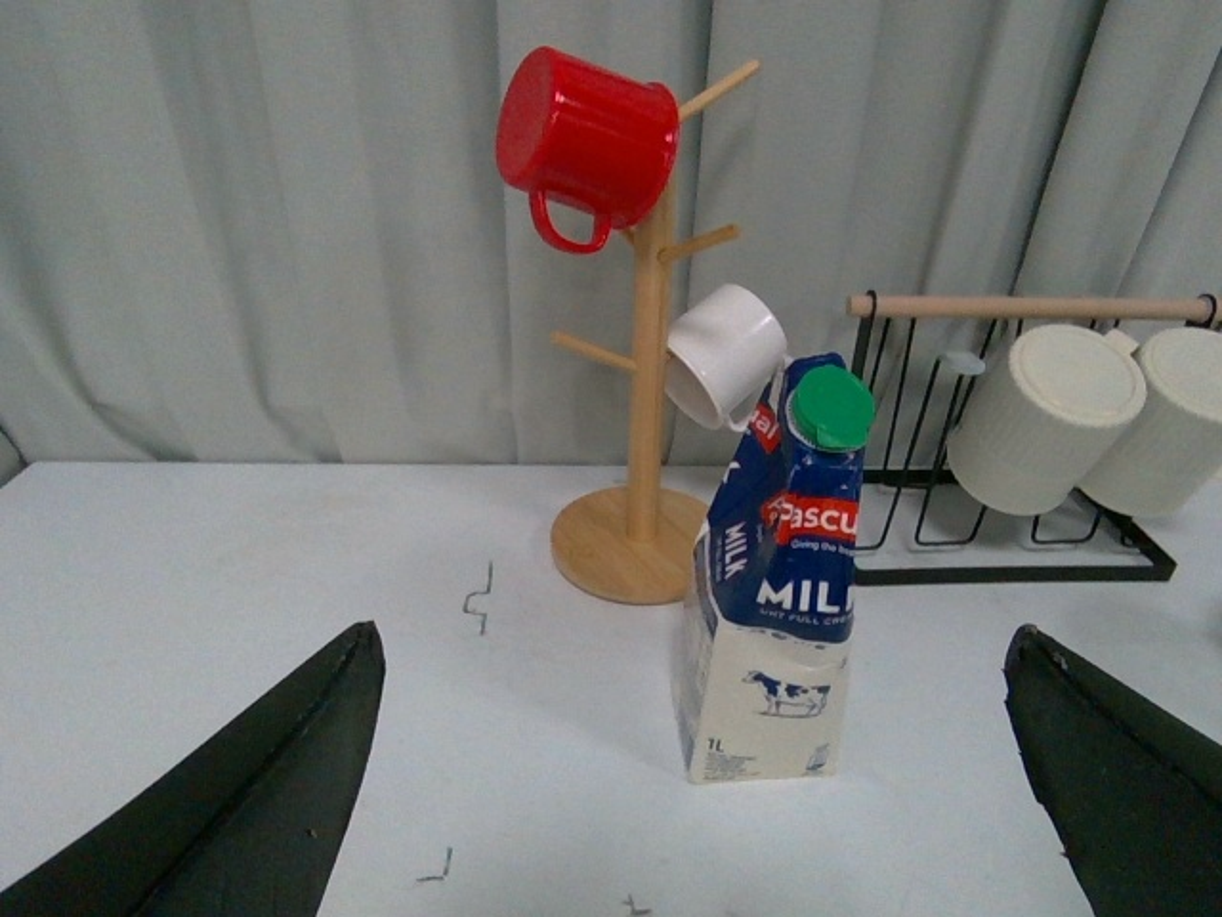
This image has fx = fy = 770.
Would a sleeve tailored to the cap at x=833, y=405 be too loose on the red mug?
No
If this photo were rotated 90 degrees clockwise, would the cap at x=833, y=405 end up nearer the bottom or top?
Bottom
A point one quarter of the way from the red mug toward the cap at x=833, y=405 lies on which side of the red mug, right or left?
Right
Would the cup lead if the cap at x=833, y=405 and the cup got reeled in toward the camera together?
No
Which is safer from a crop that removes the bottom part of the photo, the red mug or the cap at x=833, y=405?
The red mug
